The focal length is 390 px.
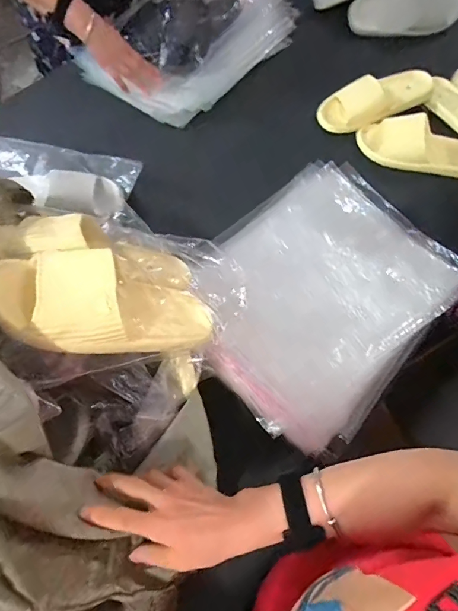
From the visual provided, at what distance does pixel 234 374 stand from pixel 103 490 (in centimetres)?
23.8

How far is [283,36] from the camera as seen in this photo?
95.4cm

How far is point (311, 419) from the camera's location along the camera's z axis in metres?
0.530

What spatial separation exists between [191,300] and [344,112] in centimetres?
61.2

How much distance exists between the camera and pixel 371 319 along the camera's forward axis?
600mm

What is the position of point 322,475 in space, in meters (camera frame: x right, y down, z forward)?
(0.086, 0.156, 0.356)

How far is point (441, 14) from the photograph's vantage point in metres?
0.977

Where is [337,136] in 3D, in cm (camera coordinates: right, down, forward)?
(23.6, -36.6, 84.2)

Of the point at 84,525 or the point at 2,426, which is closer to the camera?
the point at 2,426

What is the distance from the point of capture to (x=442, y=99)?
2.860 feet

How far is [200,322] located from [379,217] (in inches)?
15.60

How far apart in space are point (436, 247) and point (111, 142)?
30.80 inches

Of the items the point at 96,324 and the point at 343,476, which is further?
the point at 96,324

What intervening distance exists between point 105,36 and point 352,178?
0.599m

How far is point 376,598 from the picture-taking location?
0.203 meters

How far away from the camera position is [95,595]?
13.35 inches

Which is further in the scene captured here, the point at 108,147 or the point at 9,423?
the point at 108,147

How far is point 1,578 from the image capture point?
27.5cm

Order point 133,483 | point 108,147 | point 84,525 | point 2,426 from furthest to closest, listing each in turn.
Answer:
point 108,147
point 133,483
point 84,525
point 2,426

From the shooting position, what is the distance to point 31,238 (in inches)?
16.70

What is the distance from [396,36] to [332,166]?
657mm

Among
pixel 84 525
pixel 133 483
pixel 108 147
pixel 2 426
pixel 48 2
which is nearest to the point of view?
pixel 2 426

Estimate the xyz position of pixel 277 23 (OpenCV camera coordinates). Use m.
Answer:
(0.121, -0.697, 0.959)
